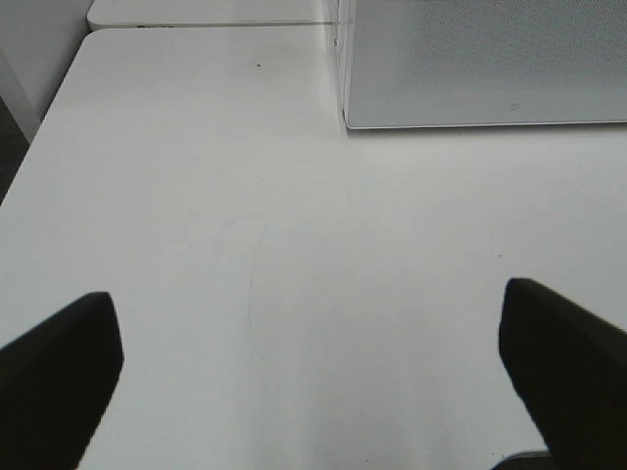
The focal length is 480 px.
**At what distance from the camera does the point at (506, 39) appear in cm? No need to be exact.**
Roughly 46 cm.

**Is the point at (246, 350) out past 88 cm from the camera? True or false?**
False.

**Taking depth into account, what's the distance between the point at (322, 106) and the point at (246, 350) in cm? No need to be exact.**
Roughly 32 cm.

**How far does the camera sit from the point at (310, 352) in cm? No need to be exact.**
Roughly 38 cm.

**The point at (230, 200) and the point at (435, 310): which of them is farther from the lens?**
The point at (230, 200).

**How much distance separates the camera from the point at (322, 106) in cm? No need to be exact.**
Roughly 58 cm.

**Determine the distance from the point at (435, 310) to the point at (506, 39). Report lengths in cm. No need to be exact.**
Roughly 26 cm.

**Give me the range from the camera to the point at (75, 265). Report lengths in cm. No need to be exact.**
Roughly 43 cm.

